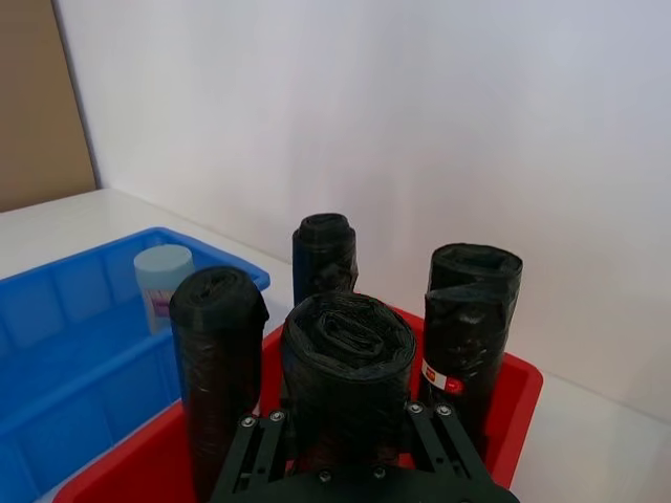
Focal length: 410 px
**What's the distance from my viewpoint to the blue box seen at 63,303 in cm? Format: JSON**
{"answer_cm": 38.8}

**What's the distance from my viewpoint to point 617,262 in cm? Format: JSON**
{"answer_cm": 31.5}

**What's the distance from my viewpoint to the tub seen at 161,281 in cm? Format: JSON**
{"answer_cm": 35.7}

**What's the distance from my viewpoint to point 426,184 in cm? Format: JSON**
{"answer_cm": 38.8}

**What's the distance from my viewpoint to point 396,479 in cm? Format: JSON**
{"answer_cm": 10.9}

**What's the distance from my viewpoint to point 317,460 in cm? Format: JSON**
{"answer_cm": 13.3}

